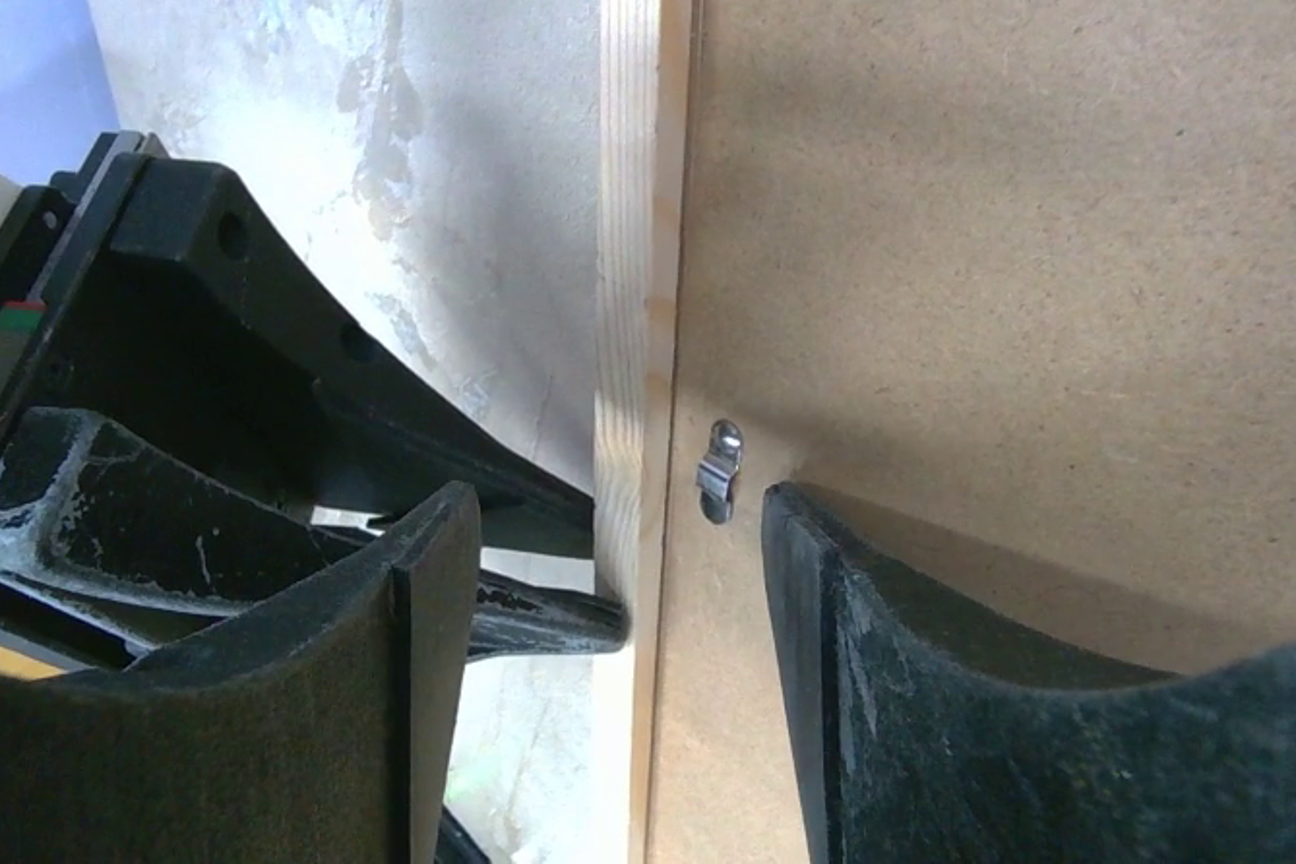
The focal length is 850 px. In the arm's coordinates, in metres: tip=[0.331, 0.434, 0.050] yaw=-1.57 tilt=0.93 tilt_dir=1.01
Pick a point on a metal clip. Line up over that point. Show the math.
Metal clip: pixel (719, 465)
Spot straight below the gripper: (713, 456)
Gap right in the image ≈ 0.002 m
Gap up in the image ≈ -0.002 m
Image right, in the arm's axes = (cos(yaw), sin(yaw)) = (cos(-1.57), sin(-1.57)) = (0.001, -1.000)
Image up, in the arm's axes = (-sin(yaw), cos(yaw)) = (1.000, 0.001)
Move = gap right × image right + gap up × image up = 0.002 × (0.001, -1.000) + (-0.002) × (1.000, 0.001) = (-0.002, -0.002) m
Target = tip + move = (0.331, 0.434) + (-0.002, -0.002) = (0.329, 0.432) m
Length of the move = √((-0.002)² + (-0.002)²) = 0.003 m
Already lined up (within 0.02 m)? 0.003 < 0.02, so yes
